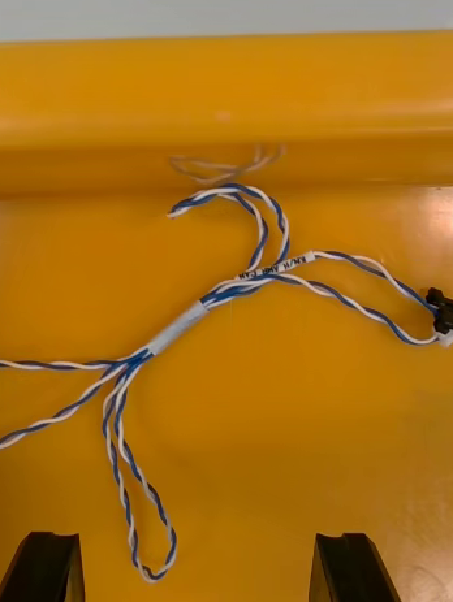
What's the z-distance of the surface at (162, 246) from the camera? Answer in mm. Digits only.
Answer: 144
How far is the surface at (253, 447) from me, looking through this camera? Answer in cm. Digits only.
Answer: 15.5
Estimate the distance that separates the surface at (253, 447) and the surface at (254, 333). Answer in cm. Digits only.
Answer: 3.5
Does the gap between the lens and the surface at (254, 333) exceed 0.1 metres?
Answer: Yes
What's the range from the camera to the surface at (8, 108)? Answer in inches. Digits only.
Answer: 3.0
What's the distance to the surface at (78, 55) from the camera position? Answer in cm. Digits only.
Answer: 7.7
